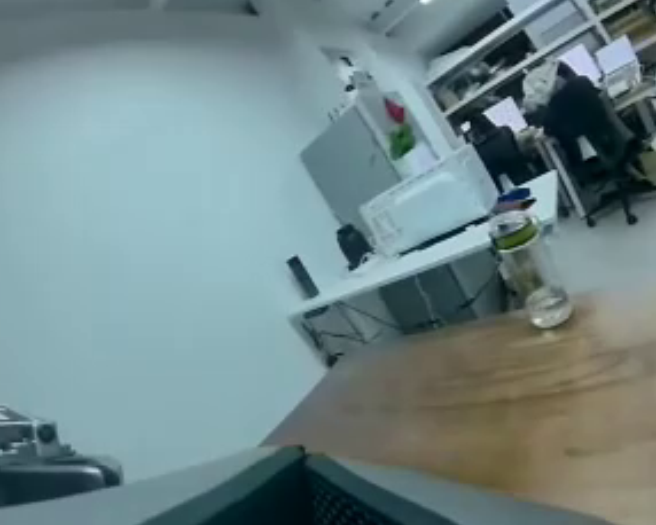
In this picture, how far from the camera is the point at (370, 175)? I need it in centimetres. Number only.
185.8

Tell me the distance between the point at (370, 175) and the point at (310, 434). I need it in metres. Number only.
1.516

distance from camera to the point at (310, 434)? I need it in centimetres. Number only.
58.9

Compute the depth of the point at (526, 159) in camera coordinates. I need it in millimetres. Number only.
2656

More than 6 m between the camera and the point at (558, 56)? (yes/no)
no

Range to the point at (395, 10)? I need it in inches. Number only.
139.5

